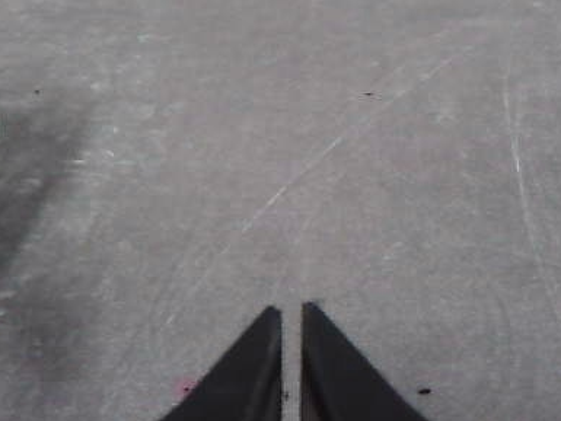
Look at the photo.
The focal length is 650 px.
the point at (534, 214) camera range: 0.341 m
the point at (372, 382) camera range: 0.092 m
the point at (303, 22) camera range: 0.544 m
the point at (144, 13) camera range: 0.553 m
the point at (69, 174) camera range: 0.363 m
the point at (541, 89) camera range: 0.454 m
